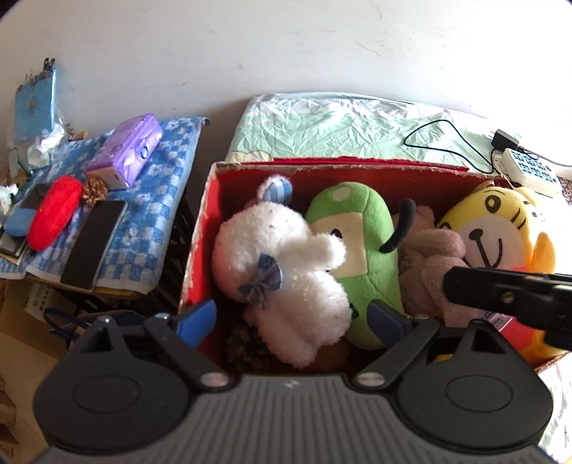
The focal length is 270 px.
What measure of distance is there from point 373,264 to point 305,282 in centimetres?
5.0

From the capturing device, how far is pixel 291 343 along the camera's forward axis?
0.162 meters

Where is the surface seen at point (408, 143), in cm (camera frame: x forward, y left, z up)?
(46.0, -22.0, 18.3)

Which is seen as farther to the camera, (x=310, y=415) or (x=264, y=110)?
(x=264, y=110)

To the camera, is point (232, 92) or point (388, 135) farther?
point (232, 92)

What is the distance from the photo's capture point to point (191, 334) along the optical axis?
10.7cm

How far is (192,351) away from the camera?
0.075 metres

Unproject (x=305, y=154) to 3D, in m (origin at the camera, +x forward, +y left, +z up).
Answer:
(0.427, -0.019, 0.139)

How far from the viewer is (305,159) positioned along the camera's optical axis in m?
0.218

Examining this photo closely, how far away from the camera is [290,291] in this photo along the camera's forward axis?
0.539ft

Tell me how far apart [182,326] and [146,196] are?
371 millimetres

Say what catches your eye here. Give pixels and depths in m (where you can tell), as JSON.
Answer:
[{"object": "red pouch", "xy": [54, 211]}, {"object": "blue checked cloth", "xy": [150, 214], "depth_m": 0.369}, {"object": "red cardboard box", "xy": [200, 246], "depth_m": 0.175}, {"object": "green toy", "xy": [361, 243], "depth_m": 0.181}, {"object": "yellow tiger toy", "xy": [497, 228], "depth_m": 0.173}, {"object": "dusty pink toy", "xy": [429, 257], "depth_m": 0.183}]

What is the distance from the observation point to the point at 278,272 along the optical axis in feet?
0.559

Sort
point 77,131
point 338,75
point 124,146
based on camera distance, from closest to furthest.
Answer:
point 124,146, point 338,75, point 77,131

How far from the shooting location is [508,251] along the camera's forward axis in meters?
0.162

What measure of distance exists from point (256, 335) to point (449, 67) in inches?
27.21

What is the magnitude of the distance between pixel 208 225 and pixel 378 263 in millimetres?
127

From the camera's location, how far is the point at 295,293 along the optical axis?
0.163 metres
